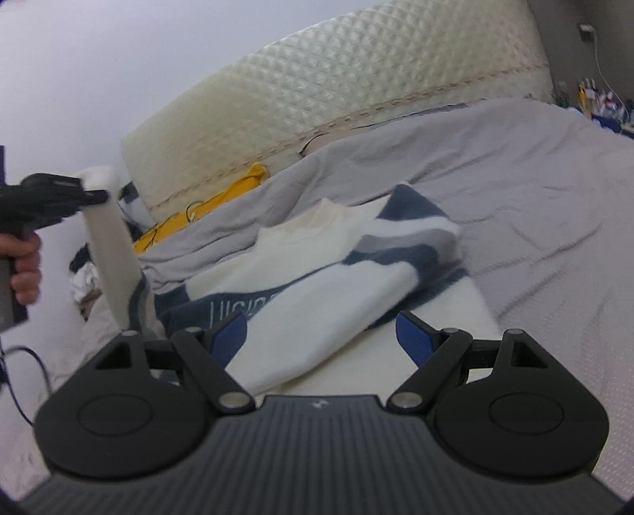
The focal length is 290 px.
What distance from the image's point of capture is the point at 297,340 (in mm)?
314

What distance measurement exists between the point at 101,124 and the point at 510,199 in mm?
1643

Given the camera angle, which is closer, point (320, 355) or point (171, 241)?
point (320, 355)

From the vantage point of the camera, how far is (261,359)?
313 mm

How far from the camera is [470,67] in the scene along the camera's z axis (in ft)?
2.570

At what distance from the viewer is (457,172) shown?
23.36 inches

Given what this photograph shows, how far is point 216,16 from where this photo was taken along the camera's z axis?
2.732 feet

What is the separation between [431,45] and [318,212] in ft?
2.420

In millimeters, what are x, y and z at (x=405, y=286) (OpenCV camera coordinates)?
(90, 44, 318)

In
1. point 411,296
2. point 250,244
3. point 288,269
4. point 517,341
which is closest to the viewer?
point 517,341

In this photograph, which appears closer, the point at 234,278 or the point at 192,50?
the point at 234,278

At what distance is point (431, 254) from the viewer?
0.330 meters

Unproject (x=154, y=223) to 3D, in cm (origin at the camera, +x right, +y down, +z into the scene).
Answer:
(-79.7, -11.1, 120.4)

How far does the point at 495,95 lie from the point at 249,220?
0.931m

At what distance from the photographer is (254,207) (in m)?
0.754

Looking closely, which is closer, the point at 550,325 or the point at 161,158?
the point at 550,325

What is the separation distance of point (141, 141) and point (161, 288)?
0.715 m

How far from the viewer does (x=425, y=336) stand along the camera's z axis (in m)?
0.099

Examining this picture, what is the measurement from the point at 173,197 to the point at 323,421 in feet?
4.185

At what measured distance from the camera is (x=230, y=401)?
5.5cm

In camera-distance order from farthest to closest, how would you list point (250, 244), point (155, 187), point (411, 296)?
1. point (155, 187)
2. point (250, 244)
3. point (411, 296)

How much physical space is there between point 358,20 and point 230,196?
76.3 cm

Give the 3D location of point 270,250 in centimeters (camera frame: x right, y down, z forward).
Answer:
(-10.9, 0.7, 58.0)
